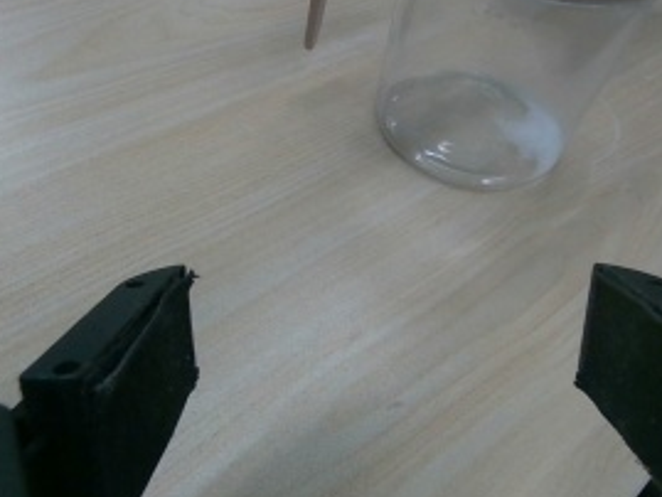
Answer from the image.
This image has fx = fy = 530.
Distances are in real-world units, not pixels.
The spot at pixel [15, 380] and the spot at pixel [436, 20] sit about 6.2in from each other.
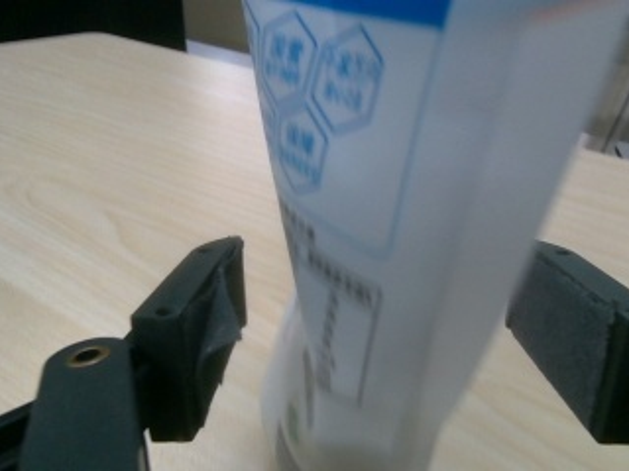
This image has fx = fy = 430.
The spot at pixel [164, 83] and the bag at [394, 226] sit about 19.6in from each other.
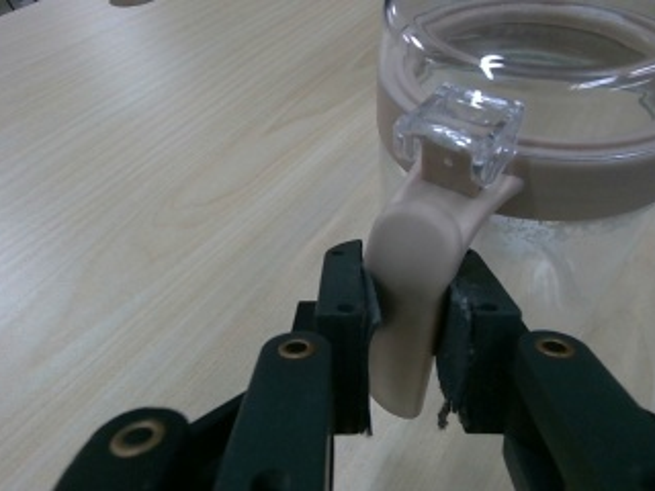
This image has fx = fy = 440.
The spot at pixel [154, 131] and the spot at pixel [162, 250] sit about 3.8in from each other.
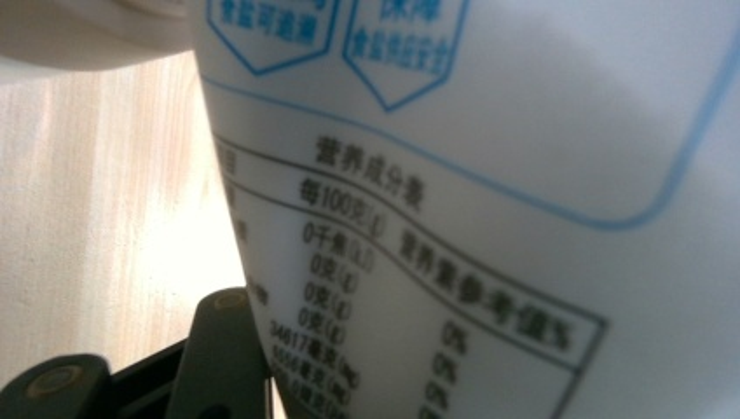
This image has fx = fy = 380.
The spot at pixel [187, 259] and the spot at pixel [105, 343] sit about 2.1in from each other.
